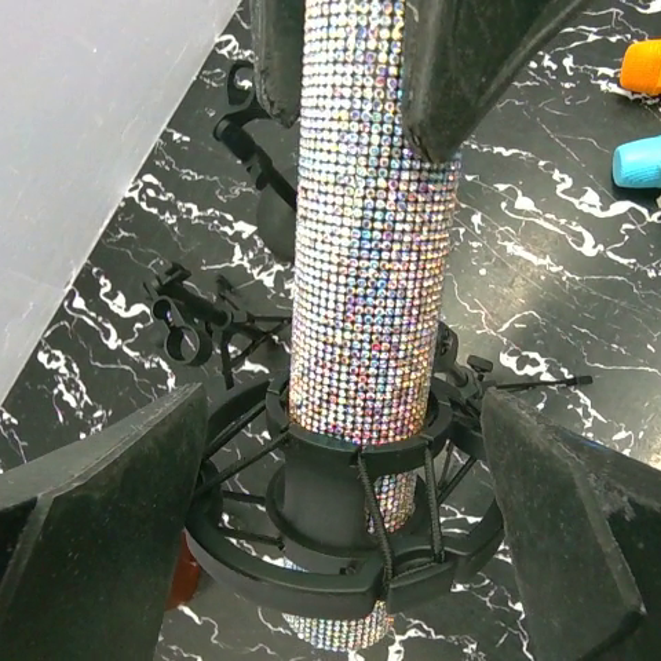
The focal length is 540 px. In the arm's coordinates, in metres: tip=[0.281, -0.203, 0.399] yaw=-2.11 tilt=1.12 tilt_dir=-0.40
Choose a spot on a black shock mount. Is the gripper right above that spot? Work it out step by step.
Black shock mount: at (333, 551)
Going straight down, the gripper lands at: (343, 400)
Gap right in the picture ≈ -0.001 m
Gap up in the picture ≈ -0.039 m
Picture right, in the arm's axes = (cos(yaw), sin(yaw)) = (cos(-2.11), sin(-2.11)) = (-0.513, -0.858)
Picture up, in the arm's axes = (-sin(yaw), cos(yaw)) = (0.858, -0.513)
Move = gap right × picture right + gap up × picture up = -0.001 × (-0.513, -0.858) + (-0.039) × (0.858, -0.513) = (-0.033, 0.021) m
Target = tip + move = (0.281, -0.203) + (-0.033, 0.021) = (0.248, -0.182) m
Length of the move = √((-0.033)² + 0.021²) = 0.039 m
Lined up (within 0.02 m)? 0.039 ≥ 0.02, so no
